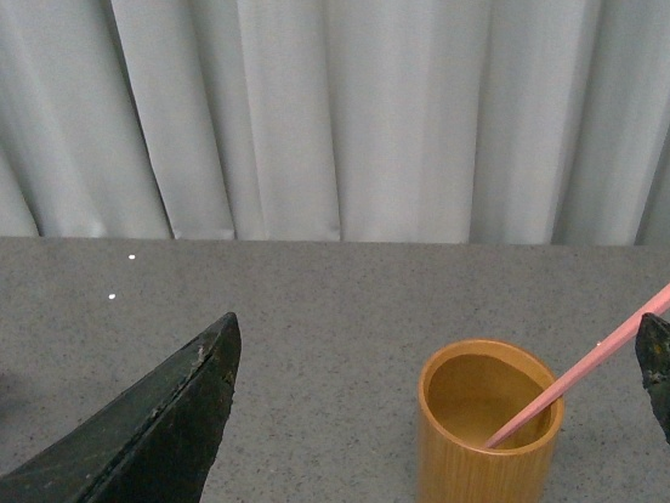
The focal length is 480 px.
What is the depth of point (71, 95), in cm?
53.8
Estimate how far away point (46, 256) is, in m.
0.600
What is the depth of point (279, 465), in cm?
36.9
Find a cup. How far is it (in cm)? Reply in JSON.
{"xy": [476, 382], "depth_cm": 32.2}
